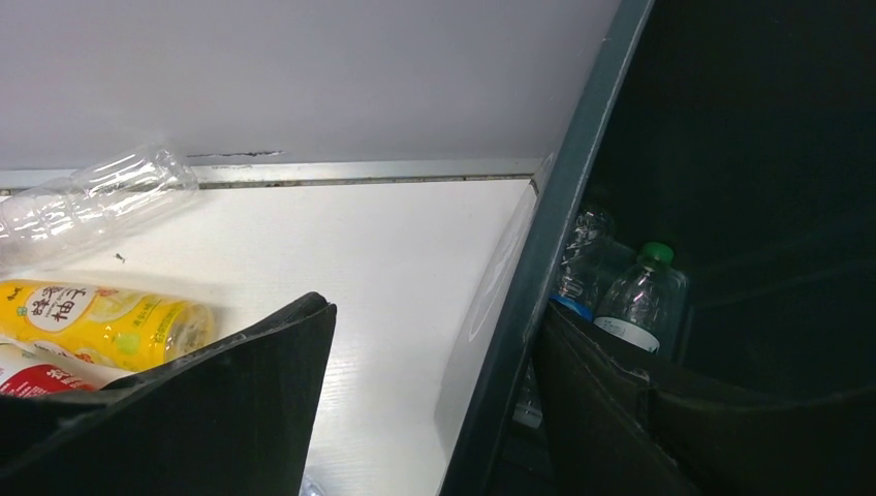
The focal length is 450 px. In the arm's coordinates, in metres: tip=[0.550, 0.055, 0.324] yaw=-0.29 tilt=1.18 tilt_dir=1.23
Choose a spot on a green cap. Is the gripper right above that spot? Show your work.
Green cap: at (655, 250)
Spot straight below the gripper: (393, 357)
Error right in the picture ≈ 0.266 m
Error up in the picture ≈ 0.108 m
Picture right, in the arm's axes = (cos(yaw), sin(yaw)) = (cos(-0.29), sin(-0.29)) = (0.958, -0.286)
Picture up, in the arm's axes = (-sin(yaw), cos(yaw)) = (0.286, 0.958)
Move = error right × picture right + error up × picture up = 0.266 × (0.958, -0.286) + 0.108 × (0.286, 0.958) = (0.286, 0.027) m
New position = tip + move = (0.550, 0.055) + (0.286, 0.027) = (0.836, 0.082) m
Length of the move = √(0.286² + 0.027²) = 0.287 m
Lined up (within 0.02 m)? 0.287 ≥ 0.02, so no
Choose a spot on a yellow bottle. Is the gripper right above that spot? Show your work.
Yellow bottle: at (126, 330)
Spot straight below the gripper: (393, 357)
Error right in the picture ≈ -0.219 m
Error up in the picture ≈ 0.013 m
Picture right, in the arm's axes = (cos(yaw), sin(yaw)) = (cos(-0.29), sin(-0.29)) = (0.958, -0.286)
Picture up, in the arm's axes = (-sin(yaw), cos(yaw)) = (0.286, 0.958)
Move = error right × picture right + error up × picture up = -0.219 × (0.958, -0.286) + 0.013 × (0.286, 0.958) = (-0.206, 0.075) m
New position = tip + move = (0.550, 0.055) + (-0.206, 0.075) = (0.344, 0.130) m
Length of the move = √((-0.206)² + 0.075²) = 0.219 m
Lined up (within 0.02 m)? 0.219 ≥ 0.02, so no
